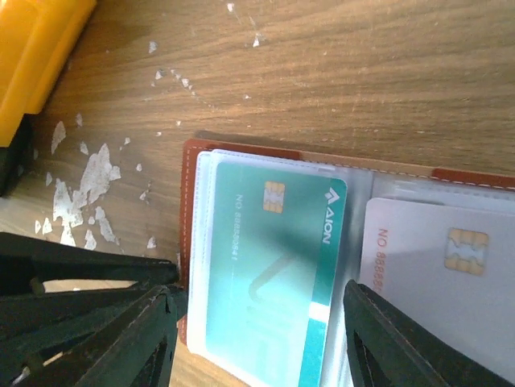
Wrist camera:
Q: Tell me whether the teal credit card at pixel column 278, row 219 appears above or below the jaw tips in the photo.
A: above
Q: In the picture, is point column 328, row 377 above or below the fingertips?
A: below
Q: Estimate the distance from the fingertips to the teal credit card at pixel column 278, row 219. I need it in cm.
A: 3.1 cm
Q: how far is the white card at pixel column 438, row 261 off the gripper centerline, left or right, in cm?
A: right: 4.8 cm
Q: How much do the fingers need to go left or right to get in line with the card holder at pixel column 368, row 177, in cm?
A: right: 3.4 cm
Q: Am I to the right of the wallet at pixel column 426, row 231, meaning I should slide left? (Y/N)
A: N
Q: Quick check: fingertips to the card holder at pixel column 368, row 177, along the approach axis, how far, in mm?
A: 18 mm
